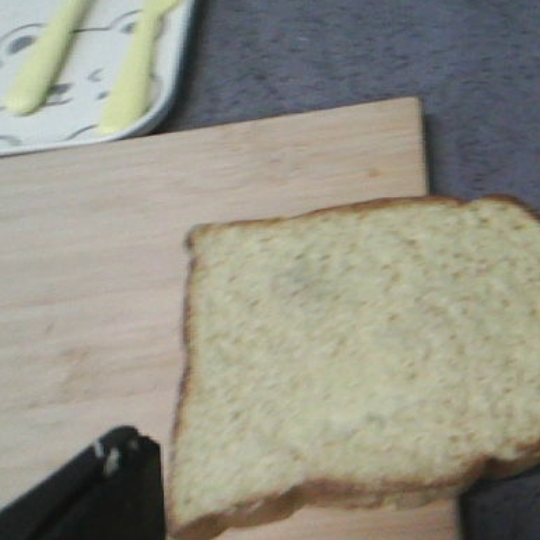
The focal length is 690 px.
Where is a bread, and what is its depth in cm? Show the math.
Location: (386, 347)
Edge pixels: (346, 208), (387, 504)
Size in pixels = sqrt((387 - 346)**2 + (504 - 208)**2) = 299 px
Actual size ~ 11.2 cm
Distance from the camera = focal length * actual size / size in pixels = 690 * 11.2 / 299 = 25.8 cm
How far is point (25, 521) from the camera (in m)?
0.08
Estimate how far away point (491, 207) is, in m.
0.26
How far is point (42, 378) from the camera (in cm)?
27.1
